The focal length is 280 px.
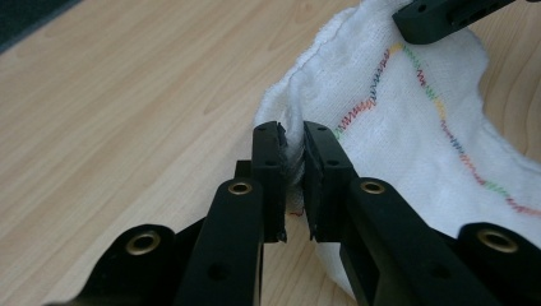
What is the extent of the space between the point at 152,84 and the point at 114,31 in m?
0.076

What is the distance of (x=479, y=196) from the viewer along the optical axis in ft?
0.493

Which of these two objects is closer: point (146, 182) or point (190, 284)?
point (190, 284)

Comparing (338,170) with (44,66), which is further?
(44,66)

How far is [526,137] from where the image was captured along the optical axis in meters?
0.182

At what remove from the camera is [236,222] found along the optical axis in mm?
63

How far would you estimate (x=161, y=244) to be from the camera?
0.196ft

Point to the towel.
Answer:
(383,109)

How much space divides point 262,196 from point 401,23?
3.88 inches

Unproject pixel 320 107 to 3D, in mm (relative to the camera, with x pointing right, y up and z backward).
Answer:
(20, 18, -108)

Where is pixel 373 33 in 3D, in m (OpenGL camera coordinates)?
(0.045, 0.053, -0.121)

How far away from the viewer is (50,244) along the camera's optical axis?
15.8cm

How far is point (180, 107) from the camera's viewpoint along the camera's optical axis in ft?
0.655

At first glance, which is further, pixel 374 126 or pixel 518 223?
pixel 518 223

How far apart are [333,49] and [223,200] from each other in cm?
7.8

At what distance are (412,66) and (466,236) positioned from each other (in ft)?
0.354

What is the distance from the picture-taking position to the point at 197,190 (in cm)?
17.1

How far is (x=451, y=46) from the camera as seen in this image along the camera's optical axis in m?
0.151
